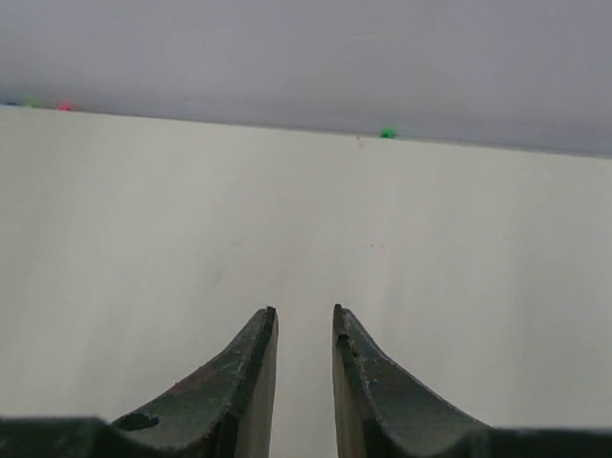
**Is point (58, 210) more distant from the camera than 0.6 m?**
Nope

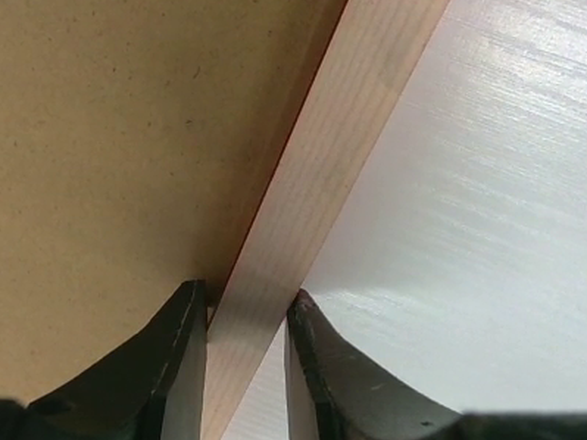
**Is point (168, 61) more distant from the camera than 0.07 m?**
Yep

